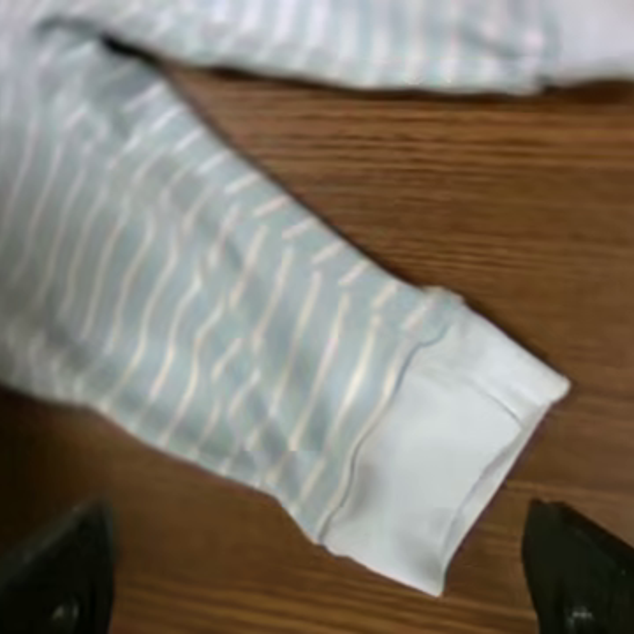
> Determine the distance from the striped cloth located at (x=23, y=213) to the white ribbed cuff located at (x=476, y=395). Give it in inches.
6.0 inches.
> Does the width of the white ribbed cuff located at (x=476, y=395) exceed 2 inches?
No.
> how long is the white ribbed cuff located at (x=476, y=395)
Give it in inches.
2.9 inches.
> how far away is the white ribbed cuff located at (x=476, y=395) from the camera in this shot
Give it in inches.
6.0 inches.
